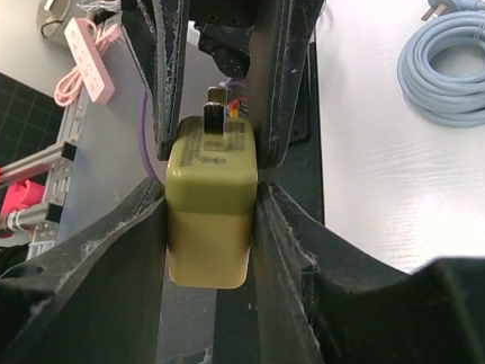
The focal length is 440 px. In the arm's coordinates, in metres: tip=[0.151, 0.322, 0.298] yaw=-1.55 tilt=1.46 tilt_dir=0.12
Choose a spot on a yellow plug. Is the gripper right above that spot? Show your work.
Yellow plug: pixel (213, 160)
Where the gripper would land: (450, 306)
Error right in the picture: about 0.015 m (as if seen from straight overhead; perspective puts the point's pixel left of the landing spot)
Error up in the picture: about -0.003 m
Picture right, in the arm's axes = (cos(yaw), sin(yaw)) = (cos(-1.55), sin(-1.55)) = (0.021, -1.000)
Picture up, in the arm's axes = (-sin(yaw), cos(yaw)) = (1.000, 0.021)
Move = error right * picture right + error up * picture up = 0.015 * (0.021, -1.000) + (-0.003) * (1.000, 0.021) = (-0.003, -0.015) m
New position = tip + move = (0.151, 0.322) + (-0.003, -0.015) = (0.148, 0.307) m
Distance to move = sqrt((-0.003)^2 + (-0.015)^2) = 0.015 m
Lined up (within 0.02 m)? 0.015 < 0.02, so yes
